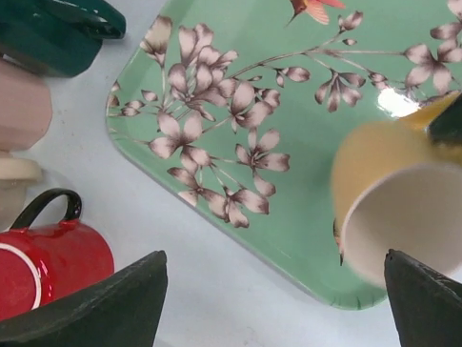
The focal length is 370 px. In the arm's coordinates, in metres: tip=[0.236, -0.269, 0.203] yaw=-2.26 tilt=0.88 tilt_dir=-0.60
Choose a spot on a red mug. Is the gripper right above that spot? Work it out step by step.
Red mug: at (30, 270)
Where the gripper would land: (301, 232)
Gap right in the picture ≈ -0.200 m
Gap up in the picture ≈ -0.022 m
Picture right, in the arm's axes = (cos(yaw), sin(yaw)) = (cos(-2.26), sin(-2.26)) = (-0.636, -0.772)
Picture up, in the arm's axes = (-sin(yaw), cos(yaw)) = (0.772, -0.636)
Move = gap right × picture right + gap up × picture up = -0.200 × (-0.636, -0.772) + (-0.022) × (0.772, -0.636) = (0.110, 0.168) m
Target = tip + move = (0.236, -0.269) + (0.110, 0.168) = (0.346, -0.101) m
Length of the move = √(0.110² + 0.168²) = 0.201 m
Lined up (within 0.02 m)? 0.201 ≥ 0.02, so no
